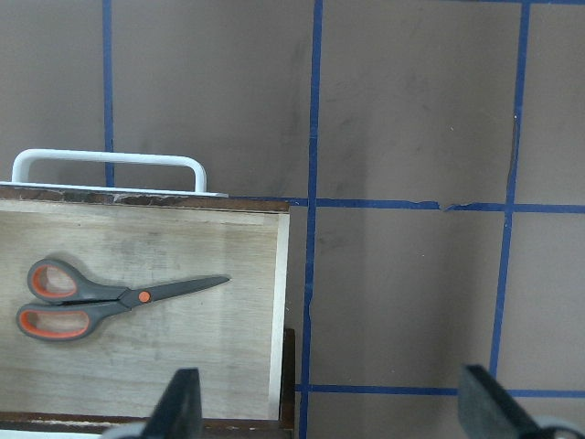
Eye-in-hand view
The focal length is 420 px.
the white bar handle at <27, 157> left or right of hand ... left
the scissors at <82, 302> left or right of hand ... left
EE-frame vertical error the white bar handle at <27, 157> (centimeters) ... 9.3 up
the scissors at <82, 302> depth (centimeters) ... 39.0
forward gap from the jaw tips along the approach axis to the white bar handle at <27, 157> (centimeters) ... 21.6
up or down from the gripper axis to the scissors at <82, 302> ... down
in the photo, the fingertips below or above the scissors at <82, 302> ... below
